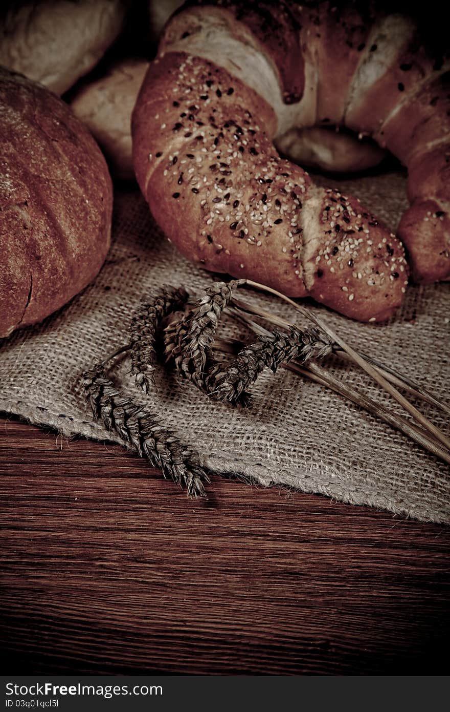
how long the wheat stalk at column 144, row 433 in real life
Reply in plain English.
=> 3.0 inches end to end.
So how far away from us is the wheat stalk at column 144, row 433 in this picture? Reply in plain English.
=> I'd estimate 15.9 inches.
